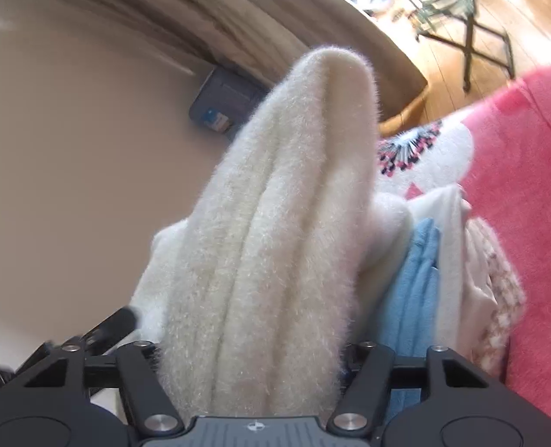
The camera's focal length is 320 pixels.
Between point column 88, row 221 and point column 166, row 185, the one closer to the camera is point column 88, row 221.
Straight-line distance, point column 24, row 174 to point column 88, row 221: 25 cm.
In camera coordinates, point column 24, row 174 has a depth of 70 cm.
